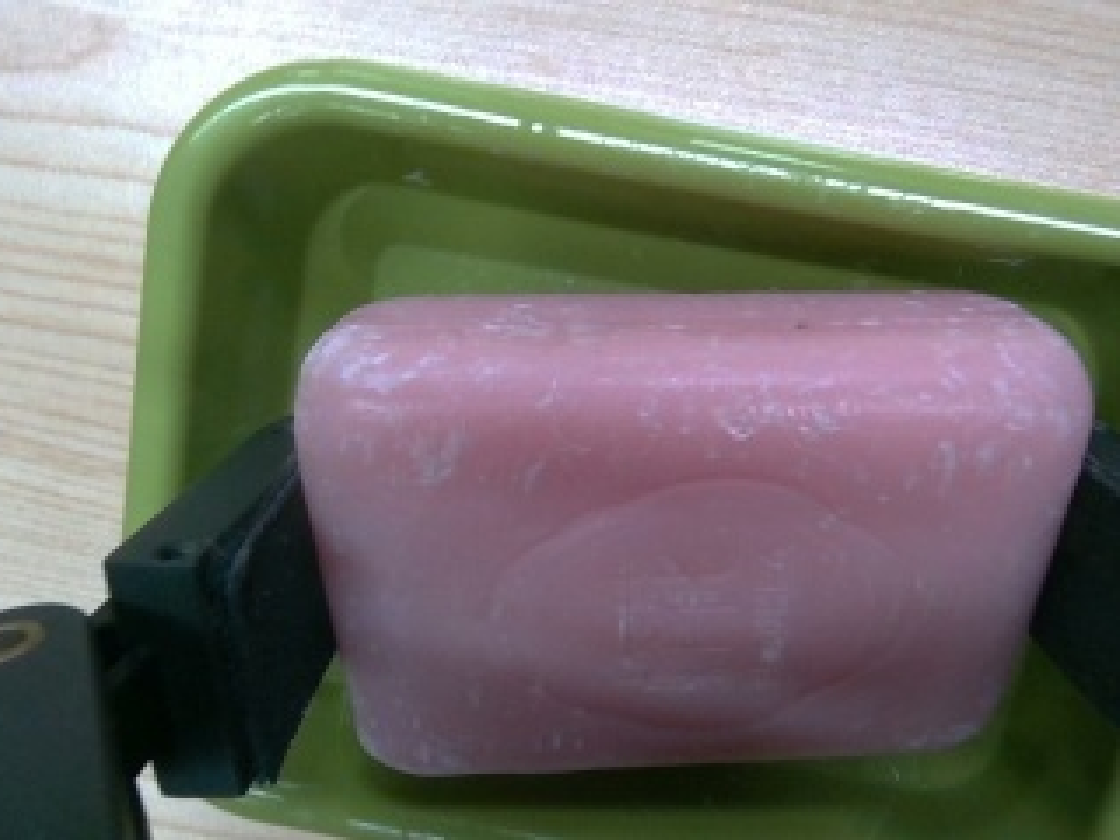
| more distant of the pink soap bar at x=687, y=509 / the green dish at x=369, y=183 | green dish |
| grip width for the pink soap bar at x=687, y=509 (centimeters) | 4.8 |
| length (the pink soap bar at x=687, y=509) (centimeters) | 7.2 |
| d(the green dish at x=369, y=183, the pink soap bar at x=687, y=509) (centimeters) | 6.3 |
